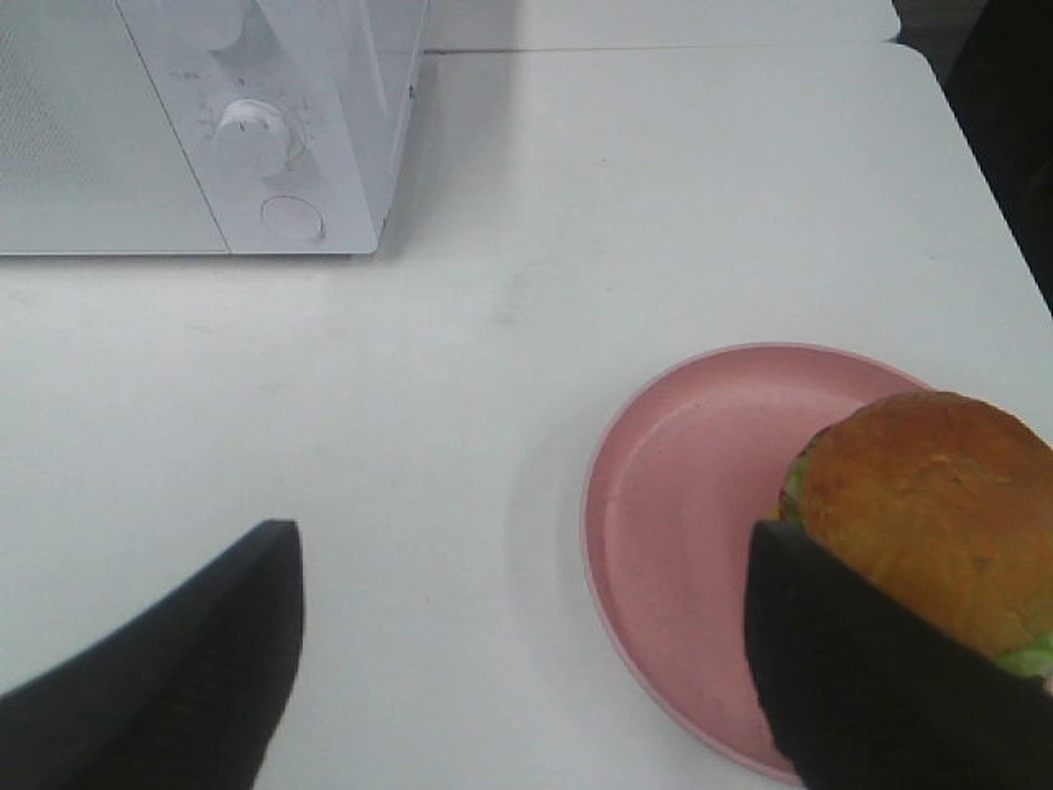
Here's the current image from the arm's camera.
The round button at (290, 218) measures 0.035 meters across.
